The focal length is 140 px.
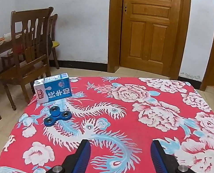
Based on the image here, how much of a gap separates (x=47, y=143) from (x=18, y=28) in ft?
9.01

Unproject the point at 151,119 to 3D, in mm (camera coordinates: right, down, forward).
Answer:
(108, 79, 311)

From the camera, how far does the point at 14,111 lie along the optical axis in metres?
1.24

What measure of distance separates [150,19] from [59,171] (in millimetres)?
1992

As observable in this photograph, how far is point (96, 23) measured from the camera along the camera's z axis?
5.694 feet

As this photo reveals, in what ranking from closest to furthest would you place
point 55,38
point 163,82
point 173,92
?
point 173,92
point 163,82
point 55,38

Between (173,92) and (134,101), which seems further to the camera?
(173,92)

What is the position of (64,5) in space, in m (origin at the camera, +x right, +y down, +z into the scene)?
(-0.656, -1.251, 1.738)

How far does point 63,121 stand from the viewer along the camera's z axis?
12.27 inches

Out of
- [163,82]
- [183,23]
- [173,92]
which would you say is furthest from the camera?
[183,23]

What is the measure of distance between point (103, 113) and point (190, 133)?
0.22 meters

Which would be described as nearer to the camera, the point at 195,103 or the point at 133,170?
the point at 133,170

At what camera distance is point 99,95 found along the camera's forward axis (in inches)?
16.22

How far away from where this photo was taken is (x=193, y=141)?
0.24 m

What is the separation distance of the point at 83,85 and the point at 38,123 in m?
0.21

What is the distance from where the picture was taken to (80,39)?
6.324 feet

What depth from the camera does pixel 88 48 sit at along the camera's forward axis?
195.6cm

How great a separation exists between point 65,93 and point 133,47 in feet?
5.78

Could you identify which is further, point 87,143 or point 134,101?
point 134,101

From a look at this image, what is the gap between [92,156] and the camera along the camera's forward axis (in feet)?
0.74

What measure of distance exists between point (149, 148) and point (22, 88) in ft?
3.54

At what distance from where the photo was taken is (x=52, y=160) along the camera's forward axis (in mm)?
215

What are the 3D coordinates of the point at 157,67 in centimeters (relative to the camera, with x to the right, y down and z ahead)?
(74.0, -30.2, 192.2)
